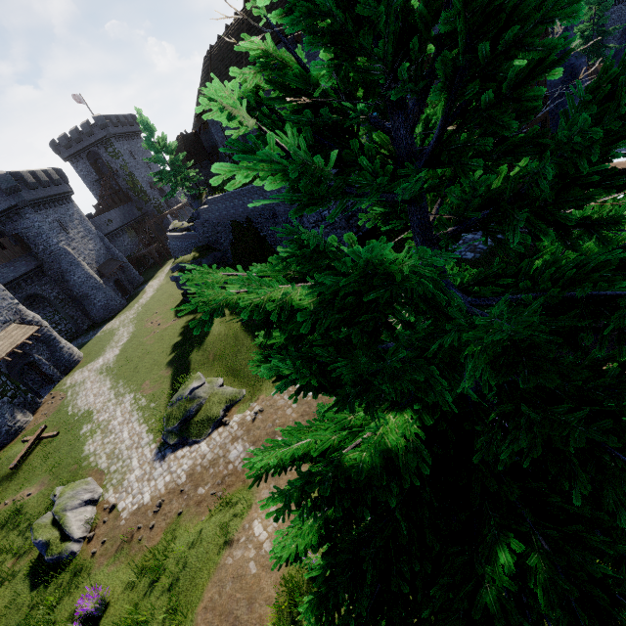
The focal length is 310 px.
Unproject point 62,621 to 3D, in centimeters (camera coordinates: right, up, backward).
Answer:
(-783, -964, -977)

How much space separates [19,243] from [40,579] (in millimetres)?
35770

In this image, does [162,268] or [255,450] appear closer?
[255,450]

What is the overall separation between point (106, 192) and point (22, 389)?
1620 inches

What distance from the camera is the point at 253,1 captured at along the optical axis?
2.20 meters

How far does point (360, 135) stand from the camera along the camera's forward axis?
299cm

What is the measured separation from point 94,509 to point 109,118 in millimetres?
62676

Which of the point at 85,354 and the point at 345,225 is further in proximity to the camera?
the point at 85,354

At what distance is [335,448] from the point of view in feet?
8.31

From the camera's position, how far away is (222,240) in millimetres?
28422

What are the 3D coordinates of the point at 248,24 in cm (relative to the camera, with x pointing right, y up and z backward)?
(-398, 1789, -1944)

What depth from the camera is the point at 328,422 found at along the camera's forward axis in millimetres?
2740

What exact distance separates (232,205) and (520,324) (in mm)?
24822

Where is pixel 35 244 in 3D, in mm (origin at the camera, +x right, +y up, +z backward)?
(-30426, 7566, -34344)

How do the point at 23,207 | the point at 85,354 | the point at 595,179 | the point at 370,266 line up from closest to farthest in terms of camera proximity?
the point at 370,266, the point at 595,179, the point at 85,354, the point at 23,207

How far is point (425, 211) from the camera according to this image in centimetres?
265

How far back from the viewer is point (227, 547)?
926cm

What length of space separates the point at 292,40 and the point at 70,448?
25.9 m

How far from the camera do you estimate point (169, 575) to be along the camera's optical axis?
29.5ft

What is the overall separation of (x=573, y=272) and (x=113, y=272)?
48624 millimetres

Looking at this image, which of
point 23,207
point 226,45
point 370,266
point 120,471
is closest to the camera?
point 370,266

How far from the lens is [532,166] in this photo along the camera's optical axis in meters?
1.70

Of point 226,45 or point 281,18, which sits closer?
point 281,18
